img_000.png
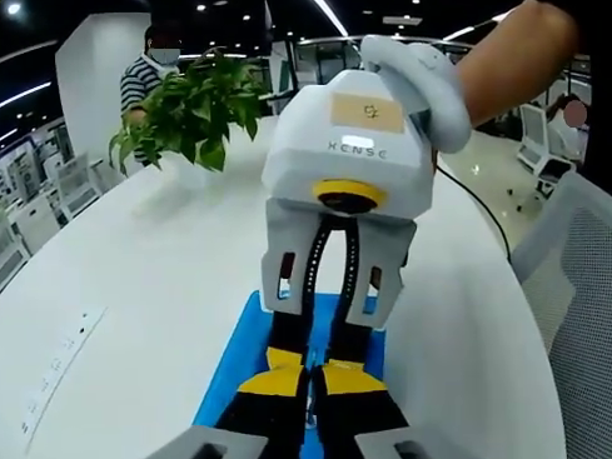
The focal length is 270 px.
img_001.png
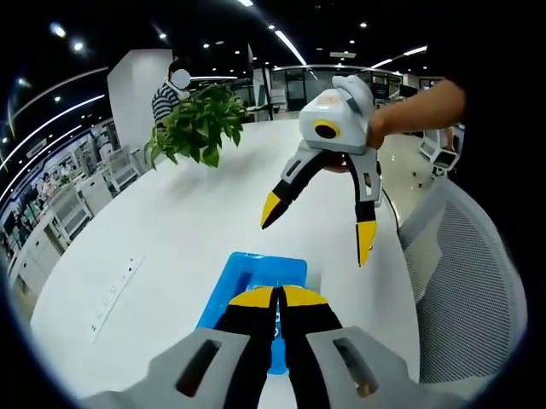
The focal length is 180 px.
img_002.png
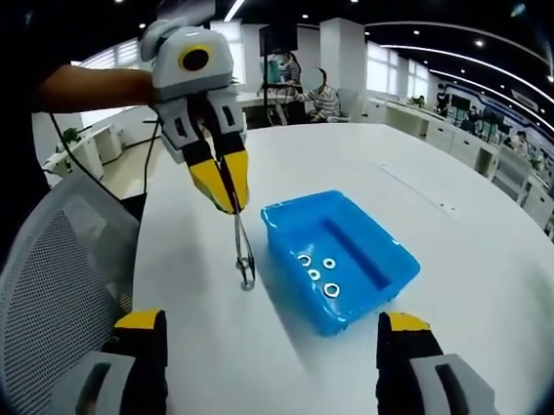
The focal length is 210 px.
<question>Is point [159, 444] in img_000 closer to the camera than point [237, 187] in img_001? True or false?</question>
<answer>True</answer>
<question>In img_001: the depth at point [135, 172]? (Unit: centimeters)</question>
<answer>203.1 cm</answer>
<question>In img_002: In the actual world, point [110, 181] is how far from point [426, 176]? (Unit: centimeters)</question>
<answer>333.8 cm</answer>
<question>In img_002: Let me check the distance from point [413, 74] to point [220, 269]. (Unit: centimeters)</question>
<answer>672.9 cm</answer>
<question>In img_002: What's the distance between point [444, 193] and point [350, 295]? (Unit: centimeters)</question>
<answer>42.7 cm</answer>
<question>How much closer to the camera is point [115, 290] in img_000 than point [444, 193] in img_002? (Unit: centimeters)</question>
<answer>6.8 cm</answer>
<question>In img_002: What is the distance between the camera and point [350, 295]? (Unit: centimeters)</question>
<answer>20.8 cm</answer>
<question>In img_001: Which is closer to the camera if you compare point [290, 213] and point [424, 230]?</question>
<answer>Point [424, 230]</answer>
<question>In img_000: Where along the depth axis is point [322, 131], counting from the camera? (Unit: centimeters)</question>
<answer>8.2 cm</answer>
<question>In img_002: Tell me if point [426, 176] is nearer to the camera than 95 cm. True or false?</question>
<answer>True</answer>
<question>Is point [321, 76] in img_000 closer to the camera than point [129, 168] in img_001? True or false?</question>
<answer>False</answer>
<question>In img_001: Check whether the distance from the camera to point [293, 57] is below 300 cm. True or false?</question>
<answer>False</answer>
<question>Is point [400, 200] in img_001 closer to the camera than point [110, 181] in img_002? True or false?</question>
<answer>True</answer>
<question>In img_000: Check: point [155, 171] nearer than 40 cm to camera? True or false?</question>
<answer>False</answer>
